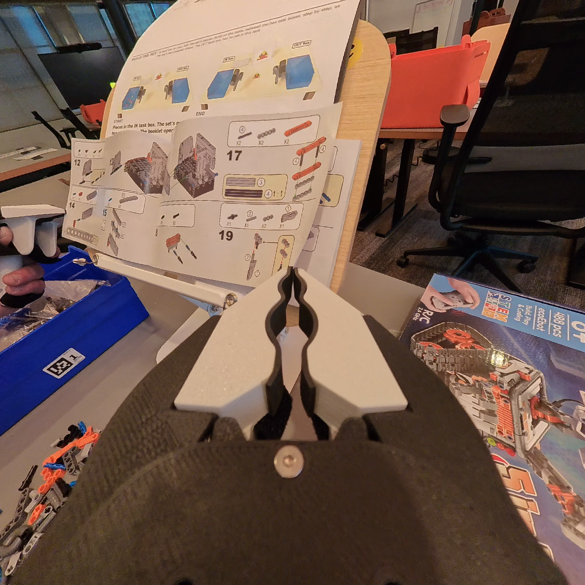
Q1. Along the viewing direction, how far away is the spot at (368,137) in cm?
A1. 17.4

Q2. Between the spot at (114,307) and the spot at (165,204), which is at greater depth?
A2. spot at (114,307)

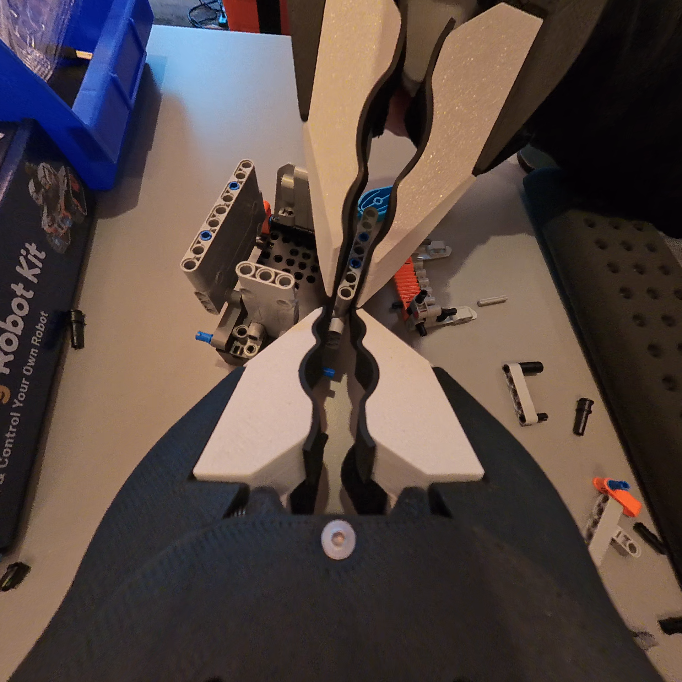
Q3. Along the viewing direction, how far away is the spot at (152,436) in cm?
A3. 16.0

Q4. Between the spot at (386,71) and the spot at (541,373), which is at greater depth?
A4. spot at (541,373)

